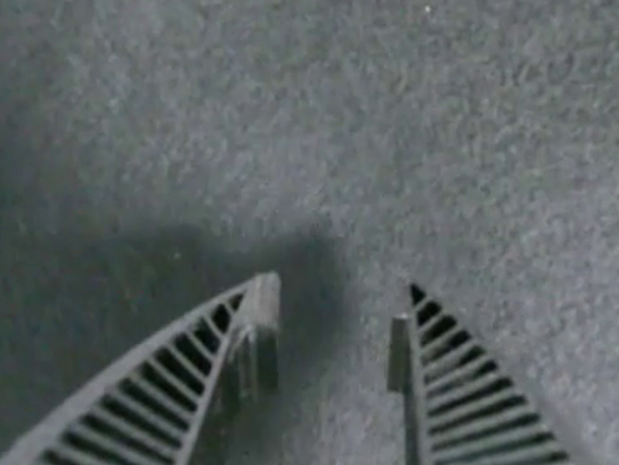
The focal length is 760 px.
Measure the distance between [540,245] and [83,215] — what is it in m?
0.091

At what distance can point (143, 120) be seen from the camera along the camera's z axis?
15.8cm

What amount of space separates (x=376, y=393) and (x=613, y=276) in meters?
0.049

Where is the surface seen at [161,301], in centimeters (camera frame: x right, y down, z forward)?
(-2.9, 1.3, 15.0)

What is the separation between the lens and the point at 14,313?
0.153 metres

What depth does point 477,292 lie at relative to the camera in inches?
5.63

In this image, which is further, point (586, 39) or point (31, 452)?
point (586, 39)

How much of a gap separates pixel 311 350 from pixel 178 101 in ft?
0.192

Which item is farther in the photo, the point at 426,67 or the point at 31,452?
the point at 426,67

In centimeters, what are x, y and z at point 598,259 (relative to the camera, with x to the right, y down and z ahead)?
(5.4, 0.5, 14.2)

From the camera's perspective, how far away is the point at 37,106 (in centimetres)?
16.2

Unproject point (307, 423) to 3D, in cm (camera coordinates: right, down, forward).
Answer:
(0.0, 3.5, 14.2)

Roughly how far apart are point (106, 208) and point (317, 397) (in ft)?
0.187

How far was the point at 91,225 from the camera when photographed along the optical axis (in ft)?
0.508

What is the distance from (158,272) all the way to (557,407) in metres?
0.080

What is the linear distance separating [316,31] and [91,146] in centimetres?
5.3

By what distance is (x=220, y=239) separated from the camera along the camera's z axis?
0.151m

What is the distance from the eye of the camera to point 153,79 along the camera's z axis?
160 millimetres

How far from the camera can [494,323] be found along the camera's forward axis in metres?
0.142

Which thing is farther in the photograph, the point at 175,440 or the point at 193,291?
the point at 193,291

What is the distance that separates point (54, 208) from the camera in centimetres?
15.7
